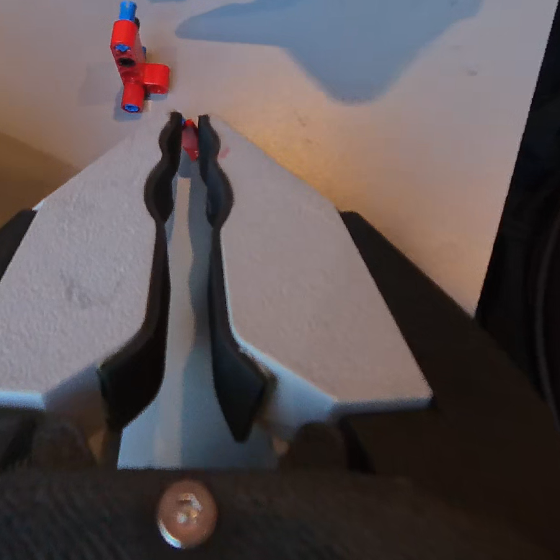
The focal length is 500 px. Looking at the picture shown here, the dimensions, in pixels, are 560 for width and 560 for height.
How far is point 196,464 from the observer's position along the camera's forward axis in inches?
5.92

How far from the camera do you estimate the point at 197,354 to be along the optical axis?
153 millimetres

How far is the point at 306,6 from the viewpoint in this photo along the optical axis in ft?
0.56

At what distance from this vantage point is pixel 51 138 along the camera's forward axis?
0.15 metres

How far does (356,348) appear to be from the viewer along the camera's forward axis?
77 millimetres

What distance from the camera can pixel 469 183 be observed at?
6.71 inches

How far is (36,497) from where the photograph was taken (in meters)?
0.05

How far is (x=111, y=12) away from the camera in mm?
161
